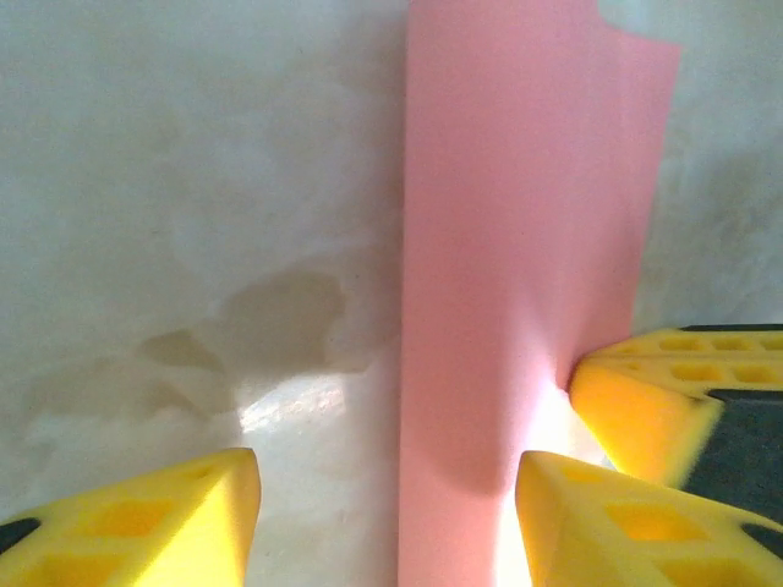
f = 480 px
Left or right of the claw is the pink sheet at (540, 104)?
Going by the photo, right.

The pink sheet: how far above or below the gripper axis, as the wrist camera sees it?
Offset is 0.064 meters up.

